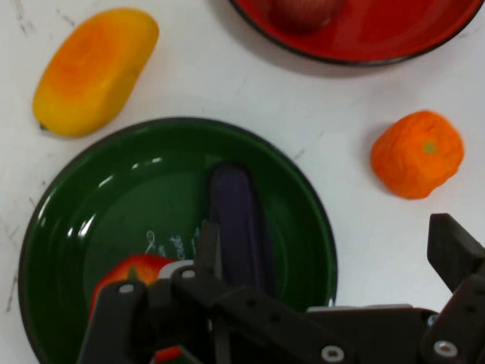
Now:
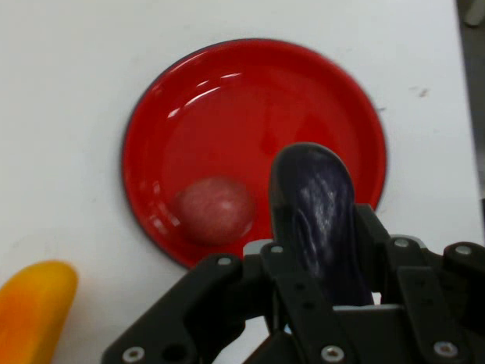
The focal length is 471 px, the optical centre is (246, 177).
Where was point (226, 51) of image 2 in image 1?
out of view
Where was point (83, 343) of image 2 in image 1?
[154, 100]
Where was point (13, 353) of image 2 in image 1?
[93, 75]
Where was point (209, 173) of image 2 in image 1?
out of view
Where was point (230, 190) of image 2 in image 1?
out of view
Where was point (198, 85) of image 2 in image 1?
out of view
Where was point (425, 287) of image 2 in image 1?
on the gripper
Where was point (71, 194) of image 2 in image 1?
out of view
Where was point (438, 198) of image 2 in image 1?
out of view
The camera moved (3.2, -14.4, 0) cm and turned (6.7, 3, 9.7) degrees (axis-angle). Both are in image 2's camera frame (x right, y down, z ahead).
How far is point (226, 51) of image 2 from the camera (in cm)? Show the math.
Match in image 1: out of view, so can't triangulate
Depth by eye ~ 46.8 cm
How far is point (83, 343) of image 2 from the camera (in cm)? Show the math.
Match in image 1: (154, 100)
Lens distortion: small
Corrected for the turn = (154, 100) rotated by (-6.7, -3, -9.7) degrees = (122, 174)
Disparity in y = 174 - 343 = -169 px
Pixels from centre = 174 - 177 = -3 px
Depth = (focal length * move down - pixels from centre * move ahead) / disparity = (471 * (-14.4) - (-3) * 0) / (-169) = (-6782.4 - 0) / (-169) = -6782.4 / (-169) = 40.1 cm
